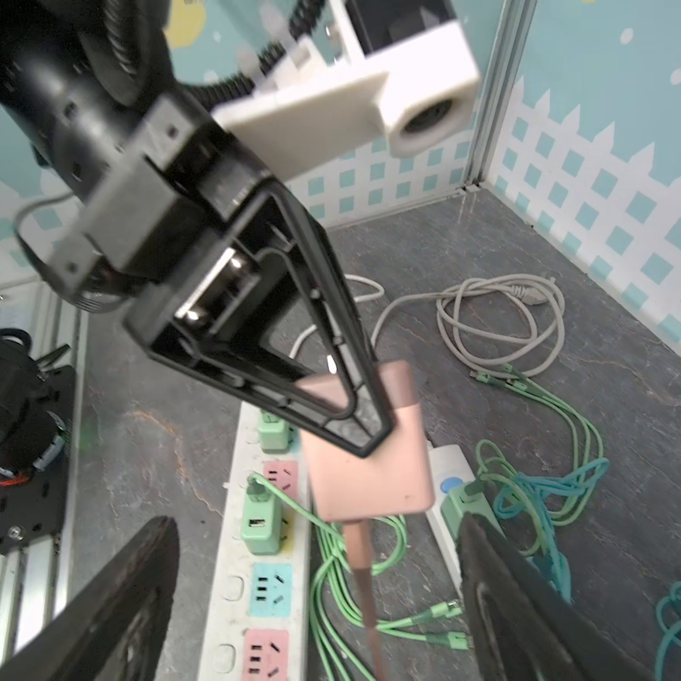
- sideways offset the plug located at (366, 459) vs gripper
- right by 1.7 cm
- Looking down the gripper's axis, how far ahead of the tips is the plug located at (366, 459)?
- 3.1 cm
